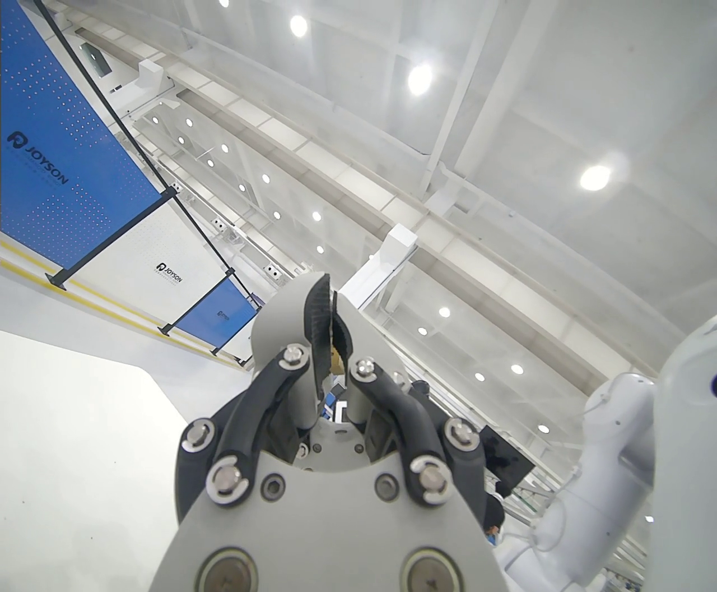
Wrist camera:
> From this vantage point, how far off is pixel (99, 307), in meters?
2.20
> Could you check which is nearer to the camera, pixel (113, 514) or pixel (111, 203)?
pixel (113, 514)
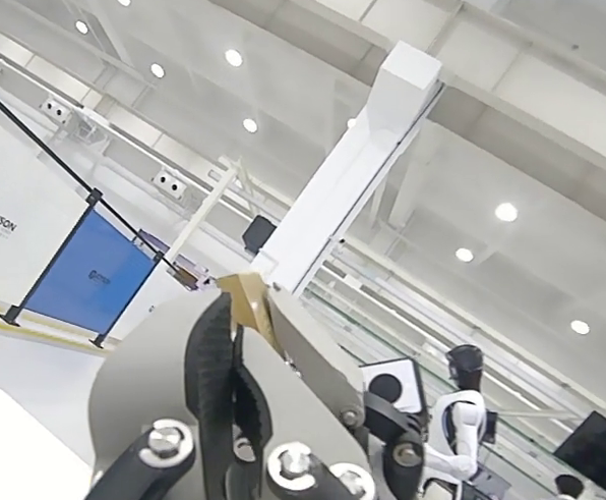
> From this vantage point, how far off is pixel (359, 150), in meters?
4.08
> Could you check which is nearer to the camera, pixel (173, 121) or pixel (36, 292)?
pixel (36, 292)
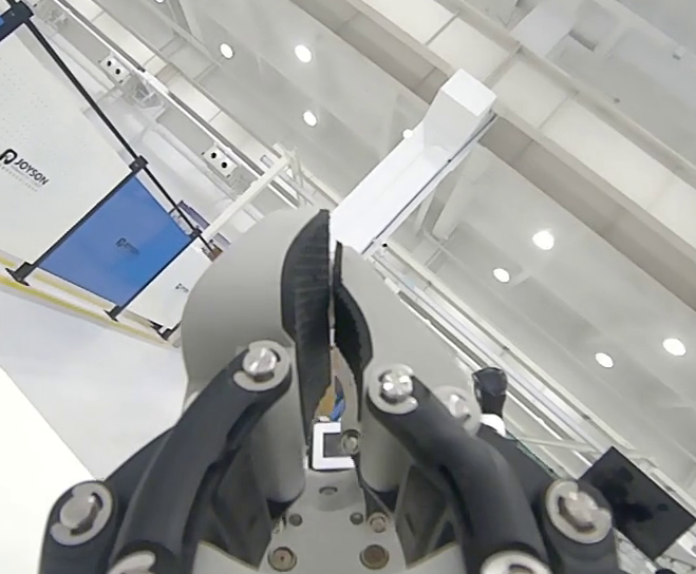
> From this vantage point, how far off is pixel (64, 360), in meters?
2.79
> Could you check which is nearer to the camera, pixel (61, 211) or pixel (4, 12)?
pixel (4, 12)
